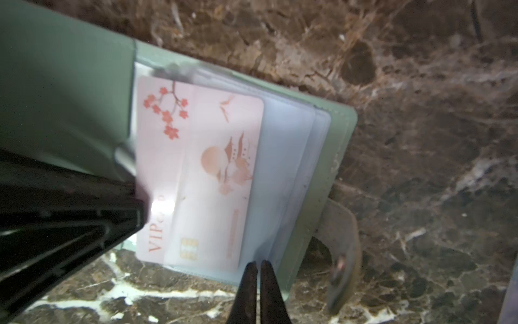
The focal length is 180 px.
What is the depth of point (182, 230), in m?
0.093
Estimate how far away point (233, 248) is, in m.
0.096
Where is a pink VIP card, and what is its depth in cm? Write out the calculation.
Position in the image: (213, 168)
Edges: (174, 264), (202, 86)
Size in the image = sqrt((202 - 174)^2 + (264 - 86)^2) = 180 px
Actual size ≈ 8.6 cm
Depth = focal length * actual size / size in the image = 180 * 8.6 / 180 = 8.6 cm
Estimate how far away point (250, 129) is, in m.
0.081
